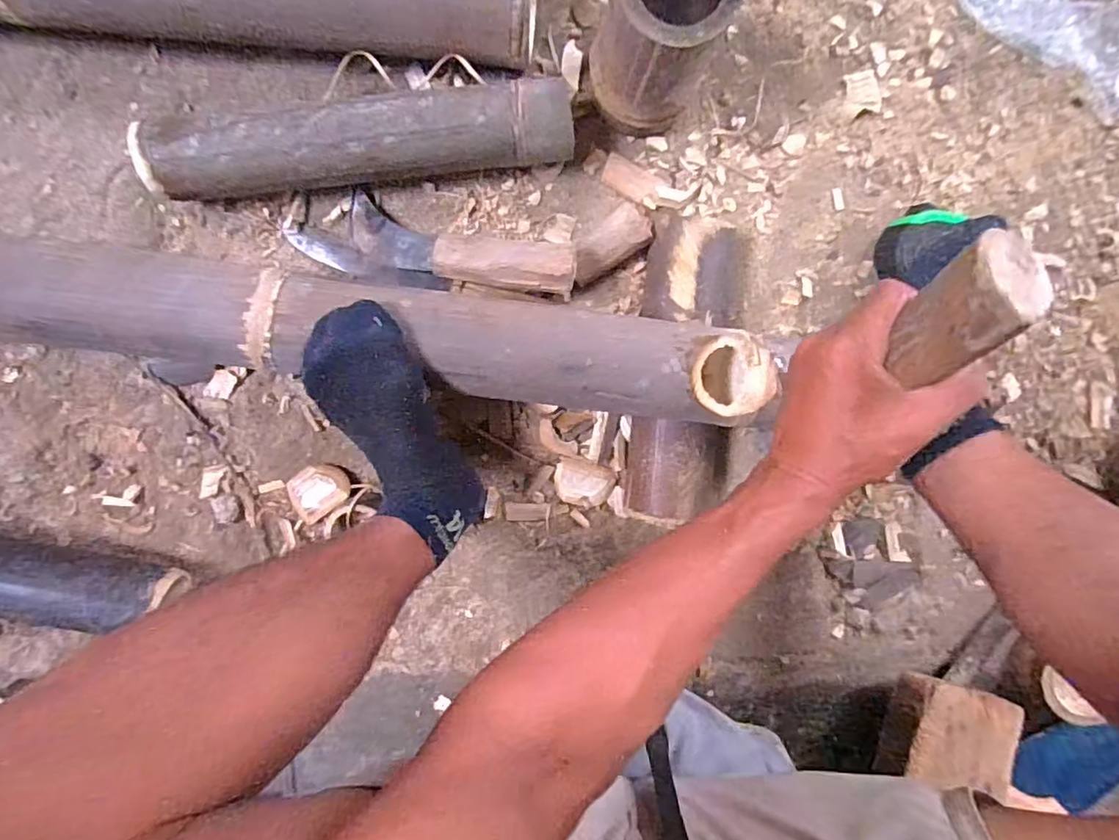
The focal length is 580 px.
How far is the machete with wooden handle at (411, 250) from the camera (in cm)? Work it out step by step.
Opposite edges: (286, 215), (571, 287)
Real span ≈ 26.8 cm
Apparent span = √((571 - 286)² + (287 - 215)²) = 294 px
Depth = focal length × real span / apparent span = 580 × 26.8 / 294 = 52.9 cm
